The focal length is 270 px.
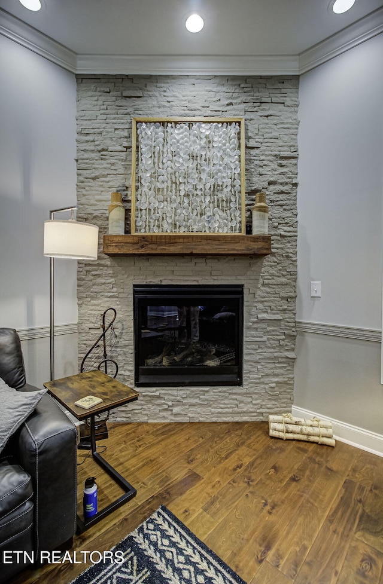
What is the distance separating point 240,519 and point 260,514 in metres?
0.12

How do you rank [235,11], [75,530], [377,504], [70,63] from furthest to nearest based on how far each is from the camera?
[70,63] > [235,11] > [377,504] > [75,530]

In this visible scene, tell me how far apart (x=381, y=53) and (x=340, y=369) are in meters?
2.35

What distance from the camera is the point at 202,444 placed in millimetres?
2014

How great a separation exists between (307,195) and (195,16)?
5.02 feet

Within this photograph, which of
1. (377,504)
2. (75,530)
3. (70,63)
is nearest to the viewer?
(75,530)

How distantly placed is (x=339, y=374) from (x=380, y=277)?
2.69 ft

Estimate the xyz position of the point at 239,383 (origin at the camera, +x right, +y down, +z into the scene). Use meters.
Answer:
(0.42, 0.81, 2.35)

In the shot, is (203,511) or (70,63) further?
(70,63)

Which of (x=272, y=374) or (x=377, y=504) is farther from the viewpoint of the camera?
(x=272, y=374)

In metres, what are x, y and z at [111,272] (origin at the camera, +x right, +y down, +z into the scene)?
(-0.70, -0.17, 2.30)

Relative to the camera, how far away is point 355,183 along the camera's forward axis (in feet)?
6.61

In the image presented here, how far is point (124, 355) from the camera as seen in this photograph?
231 cm

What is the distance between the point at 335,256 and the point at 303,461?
1532 mm

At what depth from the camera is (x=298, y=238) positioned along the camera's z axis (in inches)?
90.8

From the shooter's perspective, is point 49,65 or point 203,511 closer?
point 203,511

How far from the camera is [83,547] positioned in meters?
1.24

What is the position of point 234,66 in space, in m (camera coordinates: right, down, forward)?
(0.37, -1.91, 2.25)

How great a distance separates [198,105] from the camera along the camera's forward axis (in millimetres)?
2281

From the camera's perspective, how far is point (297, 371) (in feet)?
7.68

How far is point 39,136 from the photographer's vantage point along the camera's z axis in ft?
6.98

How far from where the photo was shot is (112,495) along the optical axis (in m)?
1.54

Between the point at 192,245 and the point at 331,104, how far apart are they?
1.59 meters
